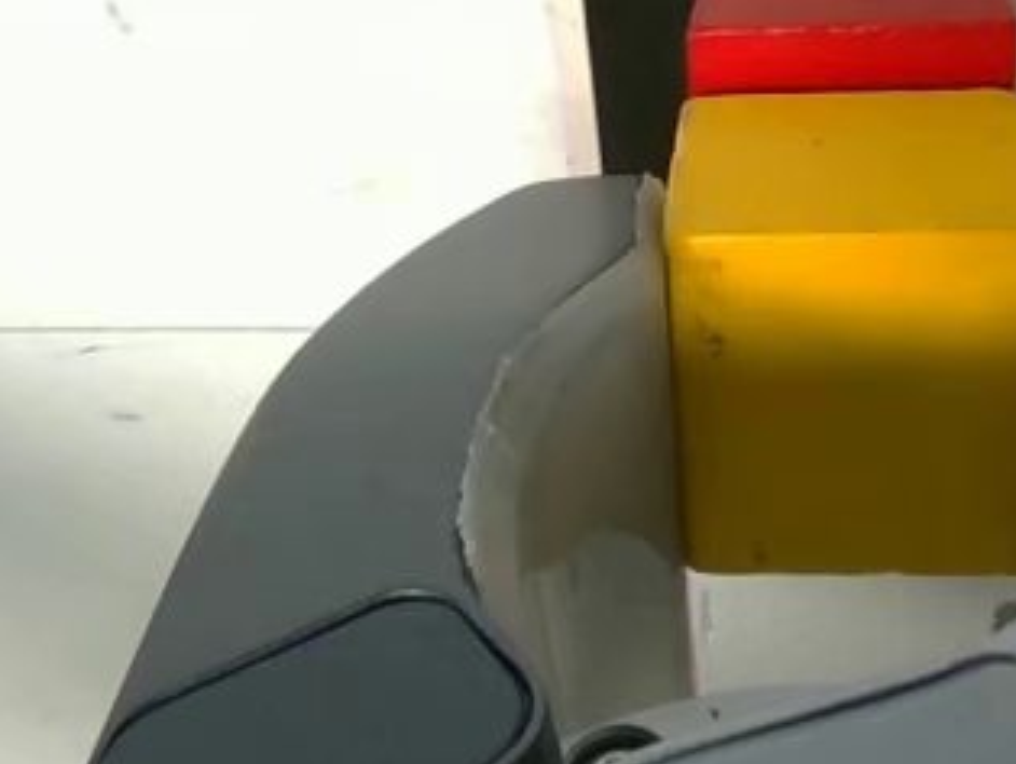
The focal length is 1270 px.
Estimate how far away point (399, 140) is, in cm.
21.2
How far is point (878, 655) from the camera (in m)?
0.267
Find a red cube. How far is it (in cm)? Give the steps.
Location: (823, 8)
Endpoints: (695, 14), (1015, 6)
Size in pixels = √((1015 − 695)² + (14 − 6)²) = 320 px
Real size ≈ 3.7 cm
Depth = focal length × real size ÷ size in pixels = 1270 × 3.7 ÷ 320 = 14.7 cm
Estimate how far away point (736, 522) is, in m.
0.123
